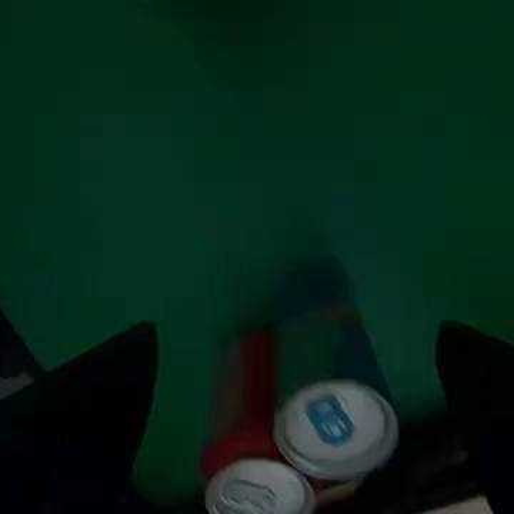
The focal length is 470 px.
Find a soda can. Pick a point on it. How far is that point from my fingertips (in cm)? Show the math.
Where the fingertips would meet: pixel (287, 339), depth ≈ 10.9 cm
Soda can: pixel (257, 486), depth ≈ 22.5 cm
Ahead = object depth - fingertip depth = 22.5 - 10.9 = 11.6 cm
Right of the fingertips ≈ -0.3 cm
Down from the fingertips ≈ 9.1 cm
Total distance = √(ahead² + right² + down²) = √(11.6² + (-0.3)² + 9.1²) = 14.7 cm
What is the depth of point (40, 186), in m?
0.306
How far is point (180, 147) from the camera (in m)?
0.292
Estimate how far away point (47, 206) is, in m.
0.311
